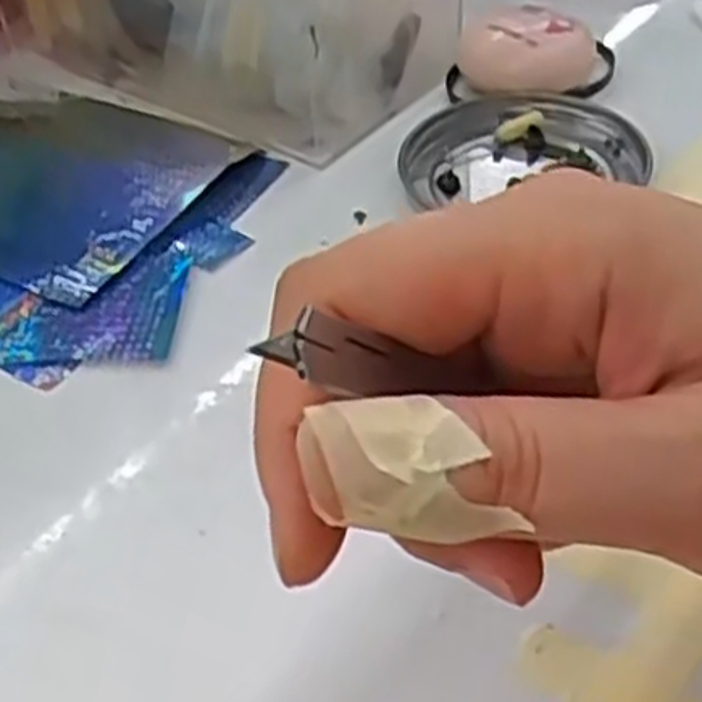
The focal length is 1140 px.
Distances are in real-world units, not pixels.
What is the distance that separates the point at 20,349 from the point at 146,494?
0.248ft

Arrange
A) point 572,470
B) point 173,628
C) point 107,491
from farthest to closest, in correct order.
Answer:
point 107,491, point 173,628, point 572,470

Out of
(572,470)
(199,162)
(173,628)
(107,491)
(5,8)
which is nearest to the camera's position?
(572,470)

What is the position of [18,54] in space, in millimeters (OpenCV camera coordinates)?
(-136, -122, 464)

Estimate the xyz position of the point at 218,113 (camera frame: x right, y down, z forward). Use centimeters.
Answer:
(-4.8, -8.5, 41.0)

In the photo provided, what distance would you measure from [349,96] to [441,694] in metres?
0.225

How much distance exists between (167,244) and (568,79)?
0.515 feet

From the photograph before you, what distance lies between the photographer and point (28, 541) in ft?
0.915

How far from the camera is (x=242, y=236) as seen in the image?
0.365 metres

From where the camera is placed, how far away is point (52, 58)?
458mm

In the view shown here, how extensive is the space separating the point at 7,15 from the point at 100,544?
10.95 inches

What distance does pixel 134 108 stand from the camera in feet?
1.415

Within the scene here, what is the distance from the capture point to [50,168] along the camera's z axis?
15.92 inches

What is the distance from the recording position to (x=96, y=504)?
28.3 centimetres

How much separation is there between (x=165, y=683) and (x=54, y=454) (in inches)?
3.15

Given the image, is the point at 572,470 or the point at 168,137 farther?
the point at 168,137

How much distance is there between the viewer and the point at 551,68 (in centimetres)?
40.2

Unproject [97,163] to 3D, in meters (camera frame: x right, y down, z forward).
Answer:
(-0.090, -0.066, 0.402)

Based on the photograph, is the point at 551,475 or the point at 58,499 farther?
the point at 58,499

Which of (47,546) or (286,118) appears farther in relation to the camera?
(286,118)

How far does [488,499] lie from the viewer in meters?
0.155

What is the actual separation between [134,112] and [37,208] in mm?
71

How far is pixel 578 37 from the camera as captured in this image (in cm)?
41.0
